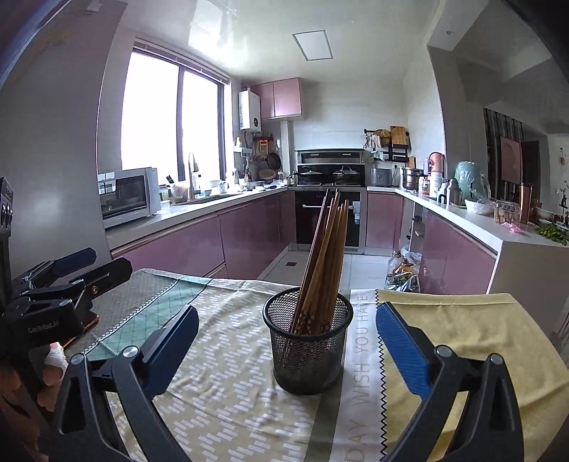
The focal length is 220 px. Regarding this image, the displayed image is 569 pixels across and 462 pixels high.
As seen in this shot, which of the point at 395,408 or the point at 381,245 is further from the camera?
the point at 381,245

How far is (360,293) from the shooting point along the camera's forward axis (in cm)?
38.8

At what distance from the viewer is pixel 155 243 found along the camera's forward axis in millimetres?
809

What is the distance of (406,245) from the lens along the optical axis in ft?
5.81

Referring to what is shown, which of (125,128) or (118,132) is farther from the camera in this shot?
(125,128)

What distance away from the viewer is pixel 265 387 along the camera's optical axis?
0.22 m

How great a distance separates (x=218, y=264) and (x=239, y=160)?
5.301ft

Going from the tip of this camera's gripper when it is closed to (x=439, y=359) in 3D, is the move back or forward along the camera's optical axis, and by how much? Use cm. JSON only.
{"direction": "back", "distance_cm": 7.0}

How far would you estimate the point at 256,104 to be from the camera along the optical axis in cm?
240.3

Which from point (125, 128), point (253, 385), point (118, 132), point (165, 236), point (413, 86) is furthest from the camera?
point (413, 86)

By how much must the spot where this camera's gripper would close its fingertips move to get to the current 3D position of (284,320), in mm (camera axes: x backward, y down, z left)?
(-110, 48, 3)

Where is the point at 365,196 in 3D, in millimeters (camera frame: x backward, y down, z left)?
(-2243, -542, -873)

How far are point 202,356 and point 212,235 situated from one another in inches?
40.76

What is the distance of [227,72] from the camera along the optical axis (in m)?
1.92

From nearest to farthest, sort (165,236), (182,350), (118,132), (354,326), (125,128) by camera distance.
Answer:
1. (182,350)
2. (354,326)
3. (165,236)
4. (118,132)
5. (125,128)

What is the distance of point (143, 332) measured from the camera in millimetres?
295

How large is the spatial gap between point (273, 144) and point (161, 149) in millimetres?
1724

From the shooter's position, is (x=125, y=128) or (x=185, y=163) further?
(x=185, y=163)

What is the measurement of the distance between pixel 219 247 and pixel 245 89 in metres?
2.27

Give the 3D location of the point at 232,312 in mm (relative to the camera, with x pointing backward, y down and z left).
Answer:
(-363, 116, 94)

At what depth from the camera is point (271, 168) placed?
288.4cm

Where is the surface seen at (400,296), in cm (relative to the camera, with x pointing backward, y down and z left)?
(-36.0, 9.4, -21.3)

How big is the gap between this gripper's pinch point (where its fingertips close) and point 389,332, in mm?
62

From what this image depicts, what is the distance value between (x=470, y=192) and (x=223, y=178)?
8.216 feet

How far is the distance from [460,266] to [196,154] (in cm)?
233.3

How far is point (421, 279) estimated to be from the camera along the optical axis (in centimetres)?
123.9

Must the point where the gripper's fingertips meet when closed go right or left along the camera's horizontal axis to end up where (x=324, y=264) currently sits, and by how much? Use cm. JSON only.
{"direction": "right", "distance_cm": 4.2}
